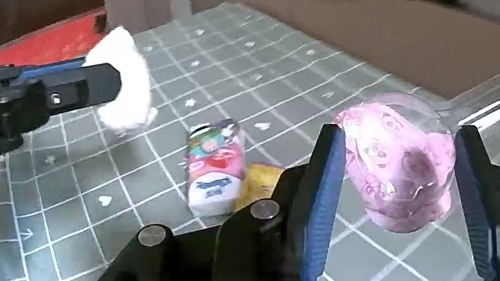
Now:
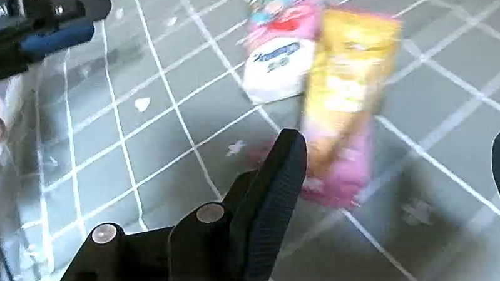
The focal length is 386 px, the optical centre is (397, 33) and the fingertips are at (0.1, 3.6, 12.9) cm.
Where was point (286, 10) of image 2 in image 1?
[219, 150]
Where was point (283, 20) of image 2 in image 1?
[217, 158]
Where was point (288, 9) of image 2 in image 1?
[220, 150]
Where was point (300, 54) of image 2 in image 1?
[230, 187]
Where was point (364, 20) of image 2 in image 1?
[275, 172]
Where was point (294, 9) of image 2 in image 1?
[225, 151]
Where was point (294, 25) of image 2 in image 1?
[225, 164]
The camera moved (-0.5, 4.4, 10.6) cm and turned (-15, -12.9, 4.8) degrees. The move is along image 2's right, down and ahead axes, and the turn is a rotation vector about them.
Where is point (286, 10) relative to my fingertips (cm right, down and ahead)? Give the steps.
Same point in image 1: (219, 150)
Lens distortion: too large to triangulate
Depth ~ 25.7 cm
Right of the camera ~ -7.6 cm
Down from the camera ~ -1.6 cm
From the fingertips = (right, down, depth) - fingertips = (-7.6, -1.6, 25.7) - (0.1, 3.6, 12.9) = (-7.7, -5.2, 12.8) cm
Is that point where the fingertips would close? no
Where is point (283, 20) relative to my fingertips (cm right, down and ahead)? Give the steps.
Same point in image 1: (217, 158)
Lens distortion: too large to triangulate
Depth ~ 24.8 cm
Right of the camera ~ -7.5 cm
Down from the camera ~ -0.9 cm
From the fingertips = (right, down, depth) - fingertips = (-7.5, -0.9, 24.8) - (0.1, 3.6, 12.9) = (-7.6, -4.5, 11.9) cm
Is that point where the fingertips would close? no
